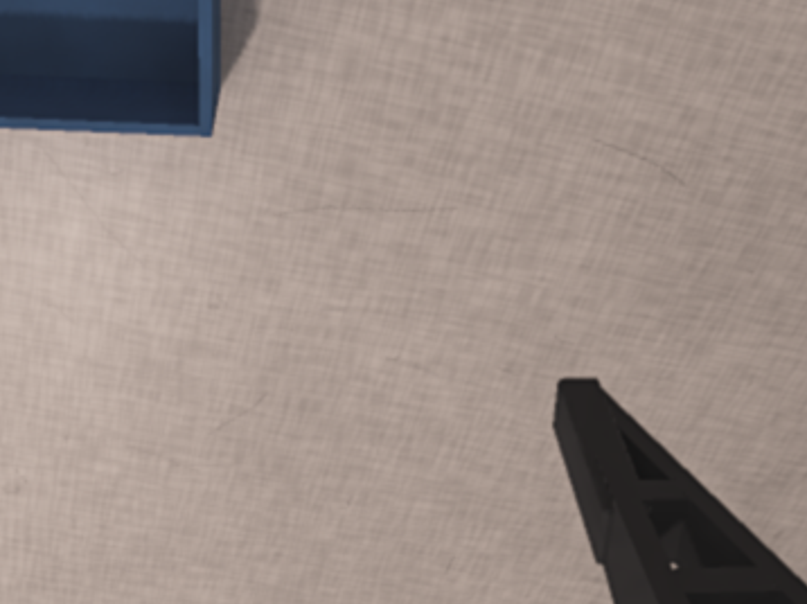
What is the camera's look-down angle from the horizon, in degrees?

54

